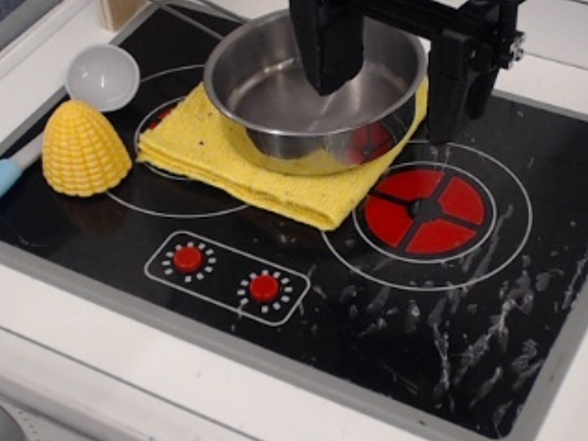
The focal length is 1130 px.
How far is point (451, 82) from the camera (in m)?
0.388
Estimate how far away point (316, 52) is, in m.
0.426
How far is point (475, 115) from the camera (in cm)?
42.1
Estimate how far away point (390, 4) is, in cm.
40.0
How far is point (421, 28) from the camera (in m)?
0.396
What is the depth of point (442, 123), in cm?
40.2
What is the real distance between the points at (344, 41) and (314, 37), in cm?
1.9
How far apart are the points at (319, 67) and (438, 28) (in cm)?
6.2
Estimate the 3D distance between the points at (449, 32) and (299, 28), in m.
0.070
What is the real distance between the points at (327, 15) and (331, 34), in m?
0.009
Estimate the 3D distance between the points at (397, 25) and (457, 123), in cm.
4.1
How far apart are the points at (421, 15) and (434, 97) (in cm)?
2.9
